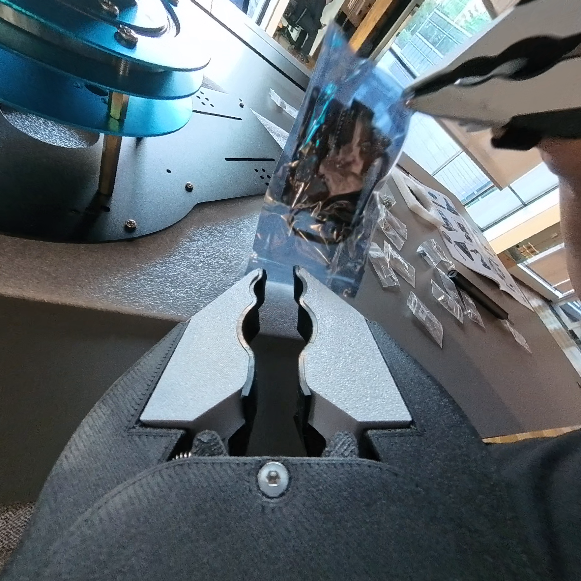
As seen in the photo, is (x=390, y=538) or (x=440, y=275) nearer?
(x=390, y=538)

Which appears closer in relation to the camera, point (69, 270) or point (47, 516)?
point (47, 516)

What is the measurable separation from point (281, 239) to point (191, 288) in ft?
0.207

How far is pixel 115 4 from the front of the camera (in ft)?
0.318

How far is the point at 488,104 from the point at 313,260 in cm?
13.8

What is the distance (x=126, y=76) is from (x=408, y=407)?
0.475 ft

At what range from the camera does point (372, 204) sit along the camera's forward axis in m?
0.173

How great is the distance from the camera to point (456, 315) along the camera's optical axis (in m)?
0.376

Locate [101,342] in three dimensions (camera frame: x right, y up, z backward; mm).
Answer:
(-81, -22, -110)

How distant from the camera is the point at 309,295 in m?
0.110

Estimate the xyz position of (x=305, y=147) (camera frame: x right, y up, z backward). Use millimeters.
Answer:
(8, 80, -151)

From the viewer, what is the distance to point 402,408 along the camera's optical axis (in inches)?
2.64

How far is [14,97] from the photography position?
0.085m

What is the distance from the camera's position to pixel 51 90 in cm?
9.6

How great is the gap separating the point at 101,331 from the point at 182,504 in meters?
0.093

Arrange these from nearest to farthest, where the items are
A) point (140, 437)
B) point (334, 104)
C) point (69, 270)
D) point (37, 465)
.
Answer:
point (140, 437) → point (37, 465) → point (69, 270) → point (334, 104)

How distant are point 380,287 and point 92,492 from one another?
0.908ft

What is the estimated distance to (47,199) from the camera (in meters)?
0.116

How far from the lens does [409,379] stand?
0.244 feet

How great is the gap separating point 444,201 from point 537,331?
385 millimetres

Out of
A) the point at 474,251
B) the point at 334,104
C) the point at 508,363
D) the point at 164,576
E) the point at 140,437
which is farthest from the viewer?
the point at 474,251

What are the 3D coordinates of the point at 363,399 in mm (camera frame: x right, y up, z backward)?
(19, -28, -69)

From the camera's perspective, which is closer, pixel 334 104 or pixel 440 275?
pixel 334 104
